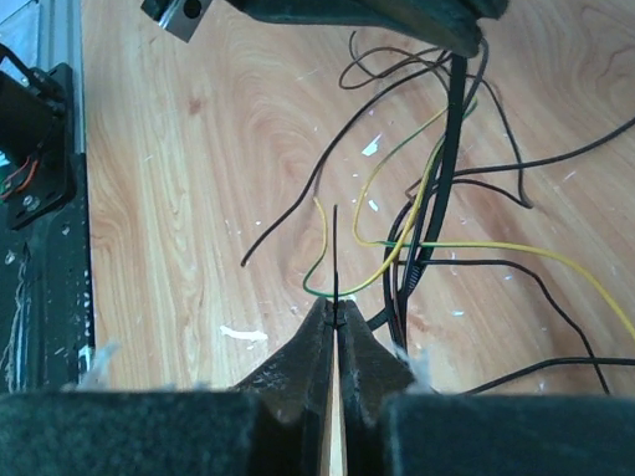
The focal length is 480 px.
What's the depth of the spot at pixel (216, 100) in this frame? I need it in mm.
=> roughly 392 millimeters
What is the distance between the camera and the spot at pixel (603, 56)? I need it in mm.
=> roughly 259 millimeters
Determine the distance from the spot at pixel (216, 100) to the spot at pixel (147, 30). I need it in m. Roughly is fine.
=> roughly 0.17 meters
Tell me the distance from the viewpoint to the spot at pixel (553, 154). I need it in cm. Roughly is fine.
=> roughly 25 centimeters
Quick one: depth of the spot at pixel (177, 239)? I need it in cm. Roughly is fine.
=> roughly 34 centimeters
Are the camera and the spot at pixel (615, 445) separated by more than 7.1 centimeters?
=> nope
